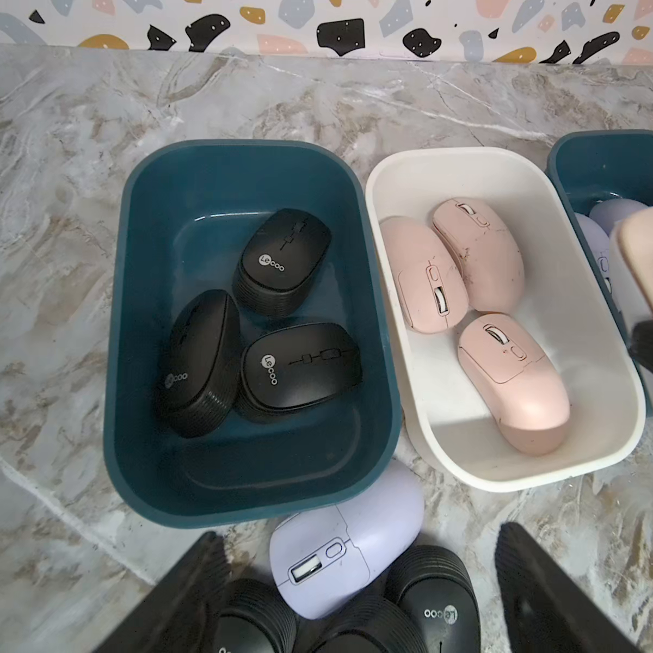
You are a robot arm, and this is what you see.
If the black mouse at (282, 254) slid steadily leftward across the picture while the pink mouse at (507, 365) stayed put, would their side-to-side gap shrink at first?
no

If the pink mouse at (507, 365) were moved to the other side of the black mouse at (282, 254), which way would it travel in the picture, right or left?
left

